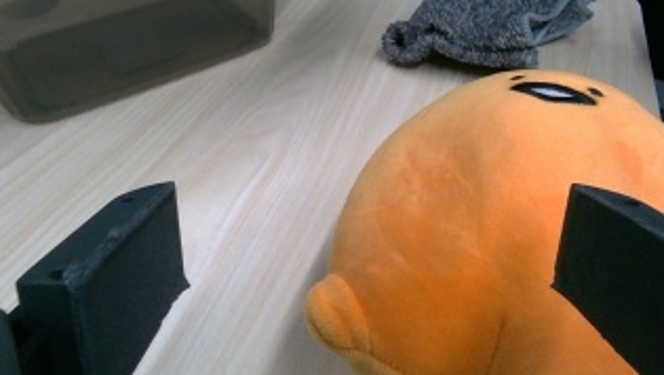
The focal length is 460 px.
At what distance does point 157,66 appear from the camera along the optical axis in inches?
12.23

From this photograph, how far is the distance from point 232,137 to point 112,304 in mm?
226

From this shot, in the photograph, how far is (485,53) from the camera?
12.64 inches

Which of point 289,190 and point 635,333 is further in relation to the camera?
point 289,190

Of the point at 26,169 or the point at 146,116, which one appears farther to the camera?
the point at 146,116

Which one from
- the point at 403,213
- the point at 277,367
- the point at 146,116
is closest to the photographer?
the point at 403,213

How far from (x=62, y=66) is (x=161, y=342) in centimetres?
18.3

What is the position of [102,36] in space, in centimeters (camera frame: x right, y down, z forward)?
(-14.1, -9.2, 27.5)

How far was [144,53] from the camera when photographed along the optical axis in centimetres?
29.9

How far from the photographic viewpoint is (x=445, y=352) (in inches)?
4.92

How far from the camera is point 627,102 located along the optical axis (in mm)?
157

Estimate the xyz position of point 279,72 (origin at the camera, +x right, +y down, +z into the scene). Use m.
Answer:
(-0.039, -0.085, 0.335)

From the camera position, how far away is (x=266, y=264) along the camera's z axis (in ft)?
0.74

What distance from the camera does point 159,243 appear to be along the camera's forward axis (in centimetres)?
8.4

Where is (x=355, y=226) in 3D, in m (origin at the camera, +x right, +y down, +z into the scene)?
(0.008, 0.013, 0.153)

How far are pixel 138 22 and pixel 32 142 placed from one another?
0.326ft

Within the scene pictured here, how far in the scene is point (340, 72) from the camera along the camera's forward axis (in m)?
0.34

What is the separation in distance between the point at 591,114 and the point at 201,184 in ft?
0.65

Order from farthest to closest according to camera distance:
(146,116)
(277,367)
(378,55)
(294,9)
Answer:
(294,9)
(378,55)
(146,116)
(277,367)

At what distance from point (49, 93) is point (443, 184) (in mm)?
258

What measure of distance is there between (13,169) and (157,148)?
8.2cm

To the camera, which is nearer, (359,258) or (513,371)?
(513,371)

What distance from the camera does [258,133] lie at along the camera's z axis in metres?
0.29
